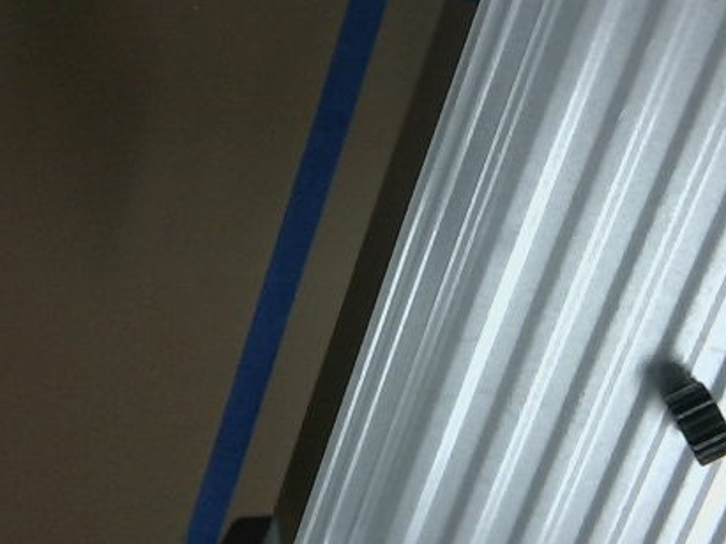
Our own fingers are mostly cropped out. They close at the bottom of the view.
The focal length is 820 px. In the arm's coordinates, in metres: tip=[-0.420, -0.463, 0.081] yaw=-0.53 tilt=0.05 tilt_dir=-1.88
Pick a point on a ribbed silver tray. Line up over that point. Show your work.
Ribbed silver tray: at (601, 166)
Where the gripper would land: (500, 385)
Gap right in the picture ~ 0.029 m
Gap up in the picture ~ 0.065 m
Picture right, in the arm's axes = (cos(yaw), sin(yaw)) = (cos(-0.53), sin(-0.53)) = (0.863, -0.506)
Picture up, in the arm's axes = (-sin(yaw), cos(yaw)) = (0.506, 0.863)
Move = gap right * picture right + gap up * picture up = 0.029 * (0.863, -0.506) + 0.065 * (0.506, 0.863) = (0.058, 0.041) m
Goal = tip + move = (-0.420, -0.463) + (0.058, 0.041) = (-0.362, -0.422) m
Length of the move = sqrt(0.058**2 + 0.041**2) = 0.071 m
Already lined up (within 0.02 m)? 0.071 >= 0.02, so no
